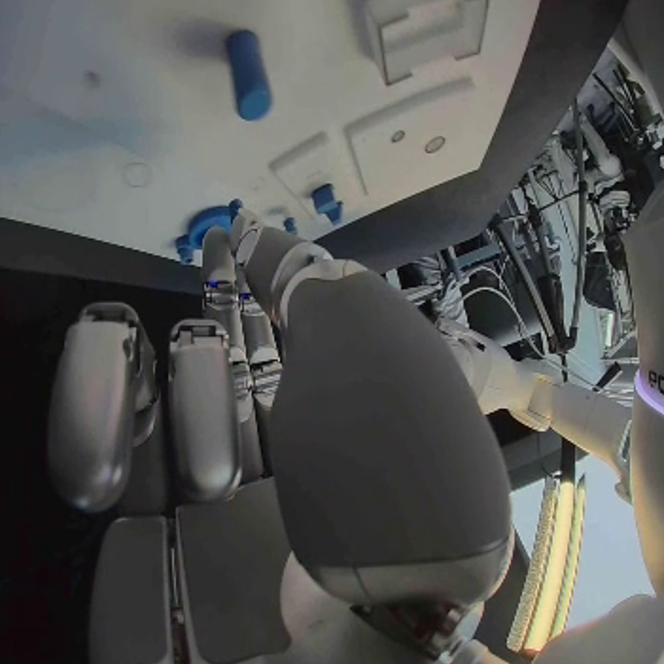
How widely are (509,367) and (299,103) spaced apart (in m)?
0.415

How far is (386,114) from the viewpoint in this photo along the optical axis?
16.7 centimetres

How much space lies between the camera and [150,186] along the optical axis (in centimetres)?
14.6

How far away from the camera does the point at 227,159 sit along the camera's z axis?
0.161 metres

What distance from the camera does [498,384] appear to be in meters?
0.352

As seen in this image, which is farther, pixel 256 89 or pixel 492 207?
pixel 492 207

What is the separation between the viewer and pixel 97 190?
0.394 ft

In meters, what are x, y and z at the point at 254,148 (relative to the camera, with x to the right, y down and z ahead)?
(-0.055, -0.108, 0.162)

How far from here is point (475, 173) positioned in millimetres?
304

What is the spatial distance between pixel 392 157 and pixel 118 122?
0.224m

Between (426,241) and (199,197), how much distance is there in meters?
0.482

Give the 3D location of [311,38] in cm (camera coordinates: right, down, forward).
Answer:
(-0.7, -12.5, 10.0)

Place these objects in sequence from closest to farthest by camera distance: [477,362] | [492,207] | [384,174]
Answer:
[384,174] < [477,362] < [492,207]

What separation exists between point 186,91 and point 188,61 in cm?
1.7

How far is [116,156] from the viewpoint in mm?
109

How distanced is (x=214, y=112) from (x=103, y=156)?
77mm

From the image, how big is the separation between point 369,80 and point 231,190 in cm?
13.1

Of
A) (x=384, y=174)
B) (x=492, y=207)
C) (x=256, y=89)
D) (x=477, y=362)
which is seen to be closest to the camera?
(x=256, y=89)

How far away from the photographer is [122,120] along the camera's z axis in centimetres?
9.2

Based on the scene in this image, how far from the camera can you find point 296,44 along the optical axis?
10.0 centimetres

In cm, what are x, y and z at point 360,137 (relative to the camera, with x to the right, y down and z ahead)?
(2.5, -12.6, 18.3)

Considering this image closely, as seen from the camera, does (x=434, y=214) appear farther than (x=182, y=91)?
Yes

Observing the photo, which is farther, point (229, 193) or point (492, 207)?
point (492, 207)
